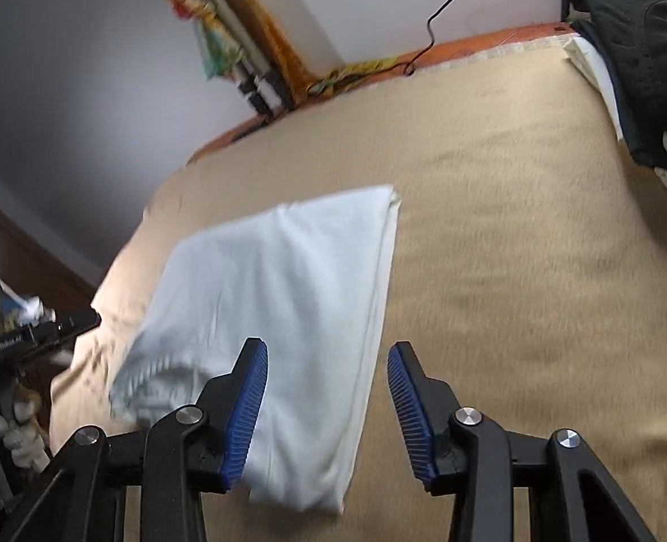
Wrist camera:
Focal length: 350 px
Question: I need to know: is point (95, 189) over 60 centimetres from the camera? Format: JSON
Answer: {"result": true}

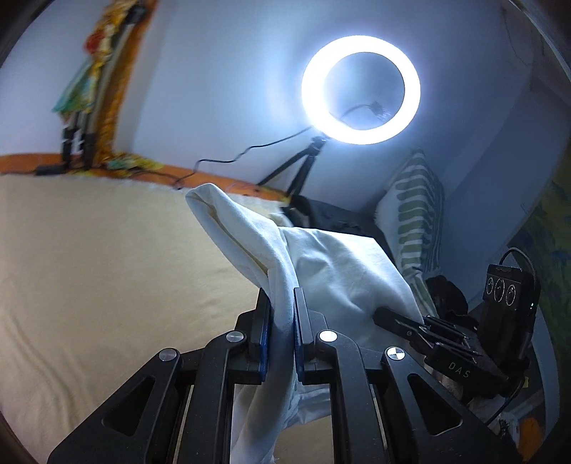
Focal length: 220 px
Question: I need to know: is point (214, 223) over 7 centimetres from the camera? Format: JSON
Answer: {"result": true}

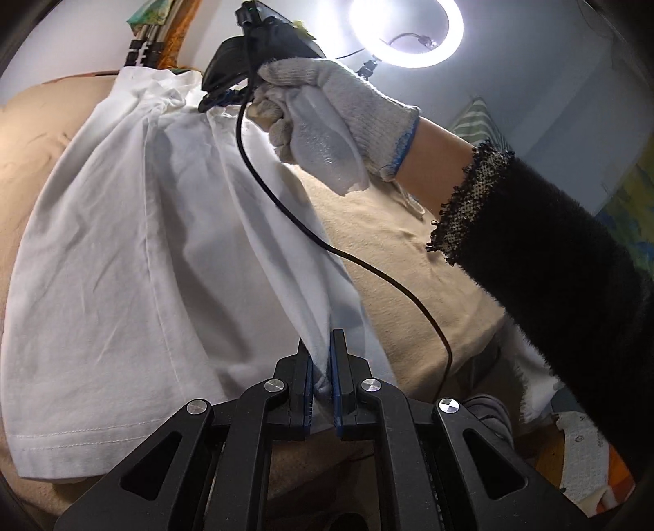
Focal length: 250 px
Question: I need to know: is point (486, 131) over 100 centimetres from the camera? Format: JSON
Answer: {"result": false}

